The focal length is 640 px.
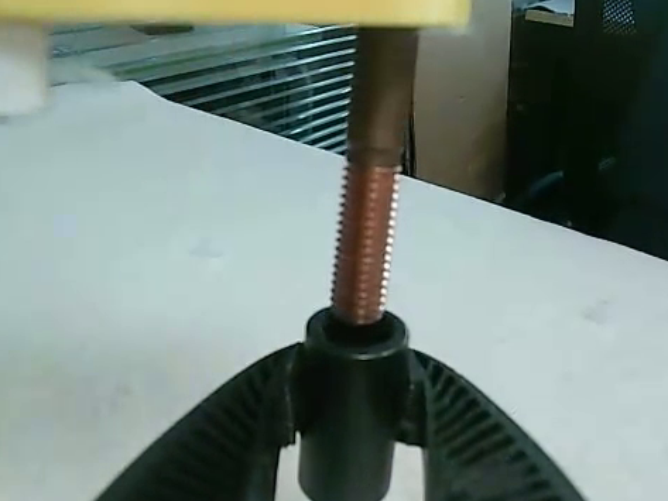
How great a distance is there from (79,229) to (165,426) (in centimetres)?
20.1

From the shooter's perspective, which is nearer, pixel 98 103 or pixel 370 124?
pixel 370 124

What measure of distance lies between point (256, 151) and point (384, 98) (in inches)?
18.32

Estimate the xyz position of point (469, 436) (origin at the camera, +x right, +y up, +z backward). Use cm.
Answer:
(2.2, -3.0, -10.2)

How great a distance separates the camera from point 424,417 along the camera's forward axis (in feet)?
0.370

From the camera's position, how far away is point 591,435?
0.942ft

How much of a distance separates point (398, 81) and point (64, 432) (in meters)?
0.245

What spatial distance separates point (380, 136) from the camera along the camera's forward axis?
0.108m

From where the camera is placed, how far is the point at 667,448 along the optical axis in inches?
11.07

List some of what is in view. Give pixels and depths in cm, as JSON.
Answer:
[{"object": "black sleeve", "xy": [350, 407], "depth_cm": 11.8}]

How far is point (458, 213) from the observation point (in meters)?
0.468

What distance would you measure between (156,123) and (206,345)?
1.122 ft

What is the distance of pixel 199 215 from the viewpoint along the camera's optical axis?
1.509ft

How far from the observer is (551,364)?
12.88 inches

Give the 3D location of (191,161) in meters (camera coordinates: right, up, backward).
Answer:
(-0.118, 0.074, -0.540)

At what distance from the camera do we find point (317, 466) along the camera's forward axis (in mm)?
127

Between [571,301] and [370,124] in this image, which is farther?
[571,301]

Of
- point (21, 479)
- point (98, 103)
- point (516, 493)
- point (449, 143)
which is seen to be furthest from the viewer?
point (449, 143)
